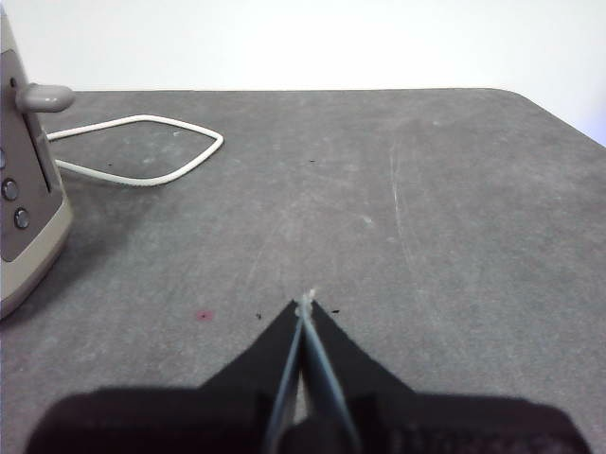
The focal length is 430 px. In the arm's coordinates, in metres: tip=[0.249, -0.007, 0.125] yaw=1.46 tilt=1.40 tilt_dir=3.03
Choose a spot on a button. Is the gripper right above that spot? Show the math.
Button: at (22, 217)
Where the gripper would land: below the image
Gap right in the image ≈ -0.181 m
Gap up in the image ≈ 0.131 m
Image right, in the arm's axes = (cos(yaw), sin(yaw)) = (cos(1.46), sin(1.46)) = (0.111, 0.994)
Image up, in the arm's axes = (-sin(yaw), cos(yaw)) = (-0.994, 0.111)
Move = gap right × image right + gap up × image up = -0.181 × (0.111, 0.994) + 0.131 × (-0.994, 0.111) = (-0.150, -0.165) m
Goal = tip + move = (0.249, -0.007) + (-0.150, -0.165) = (0.099, -0.172) m
Distance to move = √((-0.150)² + (-0.165)²) = 0.223 m
Lined up (within 0.02 m)? 0.223 ≥ 0.02, so no
